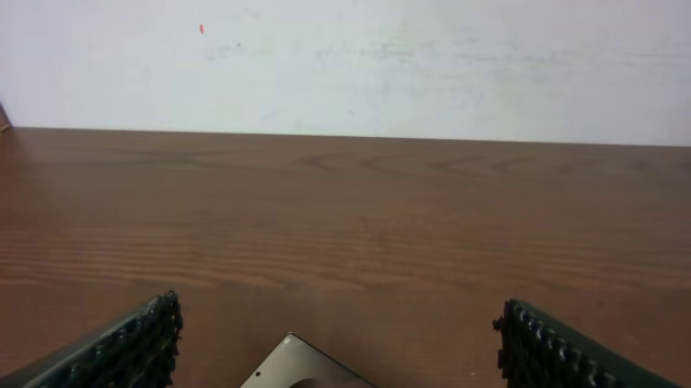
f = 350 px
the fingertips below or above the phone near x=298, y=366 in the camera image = above
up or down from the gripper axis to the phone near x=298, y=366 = down
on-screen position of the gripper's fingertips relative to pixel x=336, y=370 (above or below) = above
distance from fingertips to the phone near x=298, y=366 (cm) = 17.7
